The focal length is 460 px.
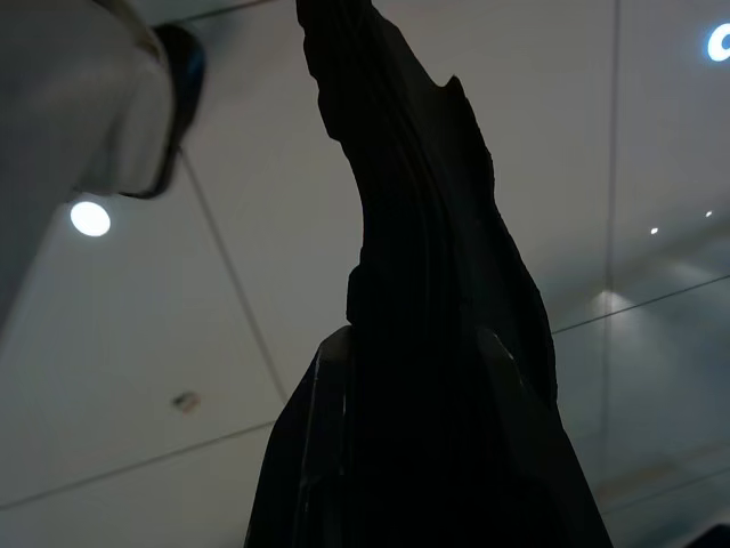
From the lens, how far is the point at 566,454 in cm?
7.1

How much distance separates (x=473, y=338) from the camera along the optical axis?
0.09m

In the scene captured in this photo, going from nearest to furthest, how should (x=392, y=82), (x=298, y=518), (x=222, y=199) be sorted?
(x=298, y=518), (x=392, y=82), (x=222, y=199)

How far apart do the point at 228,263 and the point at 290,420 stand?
593 millimetres

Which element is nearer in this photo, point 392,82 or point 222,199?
point 392,82

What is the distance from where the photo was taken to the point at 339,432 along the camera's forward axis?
0.239 ft

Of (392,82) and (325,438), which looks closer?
(325,438)

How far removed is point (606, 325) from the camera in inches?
32.85

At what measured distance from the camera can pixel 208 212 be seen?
60.9 cm

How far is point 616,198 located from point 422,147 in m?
0.78

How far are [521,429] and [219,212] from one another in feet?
1.93

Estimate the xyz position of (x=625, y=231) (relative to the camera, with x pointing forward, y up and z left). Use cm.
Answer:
(78.9, 6.5, -44.6)

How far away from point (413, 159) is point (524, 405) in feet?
0.19

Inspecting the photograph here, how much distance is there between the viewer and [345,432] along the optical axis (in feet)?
0.24

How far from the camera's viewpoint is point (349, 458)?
6.9cm

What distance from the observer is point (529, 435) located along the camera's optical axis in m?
0.07

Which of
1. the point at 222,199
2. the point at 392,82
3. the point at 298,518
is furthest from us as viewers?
the point at 222,199

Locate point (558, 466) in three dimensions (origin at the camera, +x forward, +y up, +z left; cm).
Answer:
(6.9, -3.0, -2.9)

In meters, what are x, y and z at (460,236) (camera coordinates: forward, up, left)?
(0.104, 0.007, -0.021)

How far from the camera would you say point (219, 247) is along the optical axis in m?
0.63

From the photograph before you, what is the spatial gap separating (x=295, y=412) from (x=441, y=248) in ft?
0.15

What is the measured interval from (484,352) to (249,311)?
0.62 metres

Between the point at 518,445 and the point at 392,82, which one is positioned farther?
the point at 392,82
